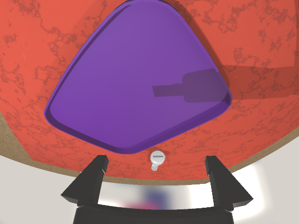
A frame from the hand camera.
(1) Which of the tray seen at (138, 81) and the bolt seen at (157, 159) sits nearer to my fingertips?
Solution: the tray
